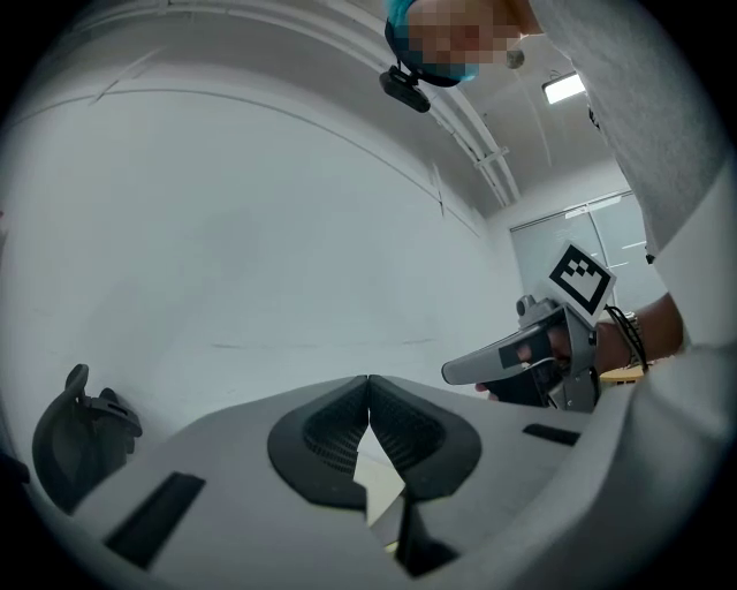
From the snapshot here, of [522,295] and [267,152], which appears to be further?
[522,295]

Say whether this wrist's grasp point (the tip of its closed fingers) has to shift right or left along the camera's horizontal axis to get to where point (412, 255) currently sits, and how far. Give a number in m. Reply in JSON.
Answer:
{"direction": "right", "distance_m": 0.245}

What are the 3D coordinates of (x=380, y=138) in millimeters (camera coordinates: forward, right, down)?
(1040, 105, -1145)

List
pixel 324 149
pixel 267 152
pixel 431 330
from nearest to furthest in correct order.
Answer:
pixel 267 152 < pixel 324 149 < pixel 431 330

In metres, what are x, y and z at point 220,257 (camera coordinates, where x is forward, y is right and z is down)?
(0.416, -0.426, -0.103)

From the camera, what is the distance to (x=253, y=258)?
0.475 metres

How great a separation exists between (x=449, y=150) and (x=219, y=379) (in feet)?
9.893

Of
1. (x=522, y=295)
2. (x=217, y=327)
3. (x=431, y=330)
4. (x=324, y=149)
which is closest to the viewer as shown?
(x=217, y=327)

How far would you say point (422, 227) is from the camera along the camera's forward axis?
1.023 meters

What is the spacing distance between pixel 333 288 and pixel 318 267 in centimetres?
9.1

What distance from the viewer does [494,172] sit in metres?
1.399

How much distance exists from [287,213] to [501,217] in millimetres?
2568

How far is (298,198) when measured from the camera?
1.917ft

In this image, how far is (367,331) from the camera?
67.8 centimetres

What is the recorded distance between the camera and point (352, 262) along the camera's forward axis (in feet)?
2.254

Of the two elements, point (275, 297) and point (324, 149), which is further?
point (324, 149)

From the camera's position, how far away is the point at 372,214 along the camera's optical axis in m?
0.791

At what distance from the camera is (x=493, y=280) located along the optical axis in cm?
180.8

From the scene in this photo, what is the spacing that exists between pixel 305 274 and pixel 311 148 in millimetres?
608

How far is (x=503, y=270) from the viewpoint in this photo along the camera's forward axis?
1799mm

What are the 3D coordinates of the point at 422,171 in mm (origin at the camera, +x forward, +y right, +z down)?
(1289, 481, -1055)

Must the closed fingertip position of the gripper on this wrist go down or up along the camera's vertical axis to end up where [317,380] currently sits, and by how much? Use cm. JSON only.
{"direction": "down", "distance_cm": 24.0}

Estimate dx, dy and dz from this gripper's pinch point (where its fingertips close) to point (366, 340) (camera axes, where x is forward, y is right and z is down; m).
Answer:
(0.559, -0.007, 0.135)

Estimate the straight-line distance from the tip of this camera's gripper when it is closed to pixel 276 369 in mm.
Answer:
486

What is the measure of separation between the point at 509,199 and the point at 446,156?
100.5cm

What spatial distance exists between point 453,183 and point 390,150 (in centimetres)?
93.9

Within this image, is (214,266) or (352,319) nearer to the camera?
(214,266)
